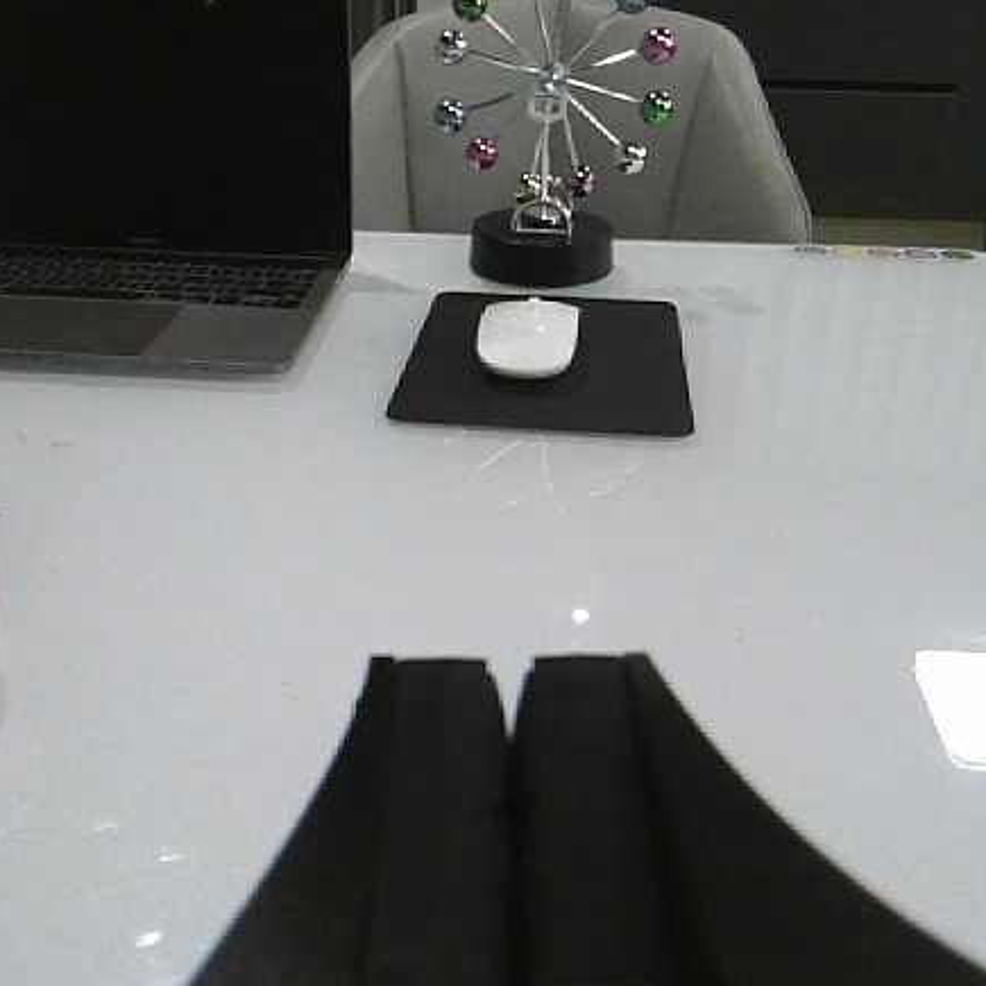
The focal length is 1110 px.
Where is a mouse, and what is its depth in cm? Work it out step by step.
Pixel: (527, 334)
Edge pixels: (477, 337), (576, 337)
Size in pixels = 576 - 477 = 99 px
Real size: about 5.7 cm
Distance = focal length * real size / size in pixels = 1110 * 5.7 / 99 = 63.9 cm
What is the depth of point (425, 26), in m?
1.048
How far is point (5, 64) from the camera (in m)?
0.787
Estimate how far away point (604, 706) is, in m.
0.106
